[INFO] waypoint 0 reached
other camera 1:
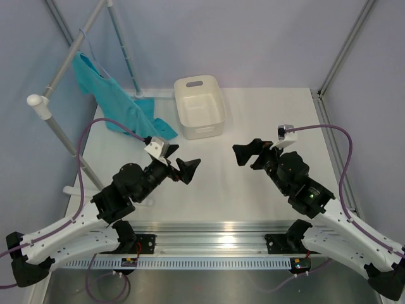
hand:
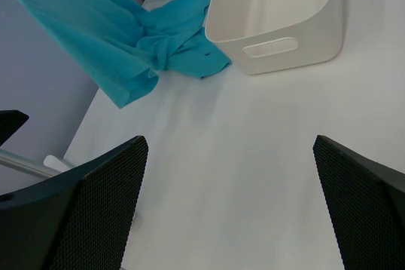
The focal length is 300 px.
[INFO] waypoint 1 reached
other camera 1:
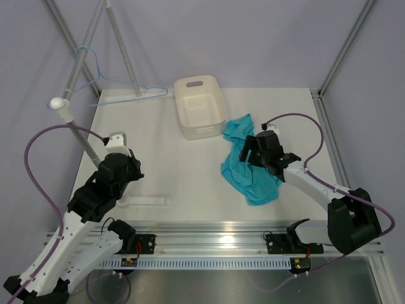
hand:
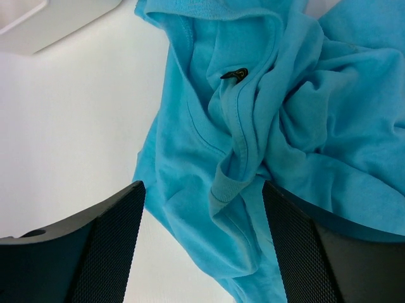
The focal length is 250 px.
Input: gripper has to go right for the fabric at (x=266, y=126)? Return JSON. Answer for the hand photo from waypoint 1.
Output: {"estimate": true}
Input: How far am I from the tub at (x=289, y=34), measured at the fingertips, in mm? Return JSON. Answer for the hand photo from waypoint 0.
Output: {"estimate_mm": 291}
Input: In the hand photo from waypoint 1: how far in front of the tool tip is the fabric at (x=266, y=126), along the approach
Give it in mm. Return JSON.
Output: {"estimate_mm": 32}
